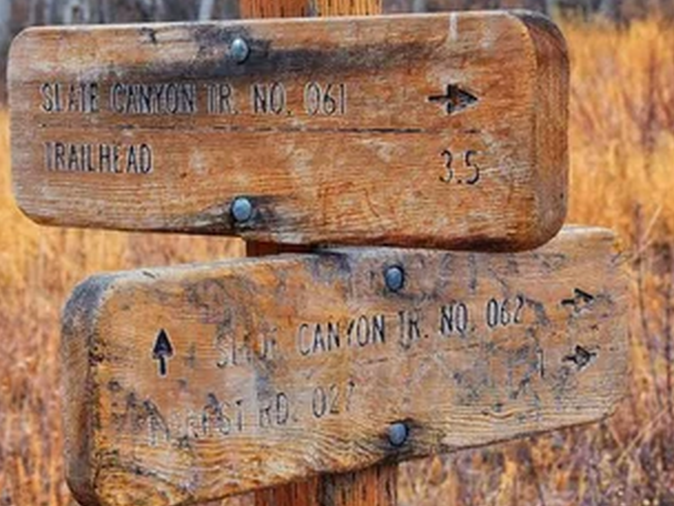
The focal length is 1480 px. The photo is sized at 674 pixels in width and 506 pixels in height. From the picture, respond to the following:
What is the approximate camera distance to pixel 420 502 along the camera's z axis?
356 cm

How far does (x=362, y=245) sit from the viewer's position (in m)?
1.62

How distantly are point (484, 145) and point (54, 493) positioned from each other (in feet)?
7.70

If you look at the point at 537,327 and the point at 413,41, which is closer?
the point at 413,41

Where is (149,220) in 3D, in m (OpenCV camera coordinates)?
(-0.23, -0.04, 1.79)

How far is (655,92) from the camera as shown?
7921 millimetres

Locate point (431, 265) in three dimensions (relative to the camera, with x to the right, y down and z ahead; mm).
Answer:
(108, 14, 1695)

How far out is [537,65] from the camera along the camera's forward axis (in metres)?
1.44

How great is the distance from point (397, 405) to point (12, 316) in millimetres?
3828

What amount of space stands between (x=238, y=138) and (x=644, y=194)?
495 cm

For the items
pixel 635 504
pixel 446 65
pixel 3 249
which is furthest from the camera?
pixel 3 249

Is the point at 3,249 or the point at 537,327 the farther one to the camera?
the point at 3,249

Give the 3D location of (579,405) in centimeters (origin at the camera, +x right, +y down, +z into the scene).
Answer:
(30, 19, 186)

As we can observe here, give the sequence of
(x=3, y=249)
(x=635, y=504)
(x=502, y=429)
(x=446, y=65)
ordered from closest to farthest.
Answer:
(x=446, y=65) < (x=502, y=429) < (x=635, y=504) < (x=3, y=249)

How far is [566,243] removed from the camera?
1.83 metres

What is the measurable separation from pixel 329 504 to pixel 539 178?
0.51 meters

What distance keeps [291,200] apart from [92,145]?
0.32 m

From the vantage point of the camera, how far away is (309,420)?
5.20 ft

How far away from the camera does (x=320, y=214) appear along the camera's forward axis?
1.63 meters

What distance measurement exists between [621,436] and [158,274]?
2.60 meters

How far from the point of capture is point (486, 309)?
175 centimetres

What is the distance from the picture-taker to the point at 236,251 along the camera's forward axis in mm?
6472

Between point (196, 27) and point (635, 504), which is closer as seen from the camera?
point (196, 27)
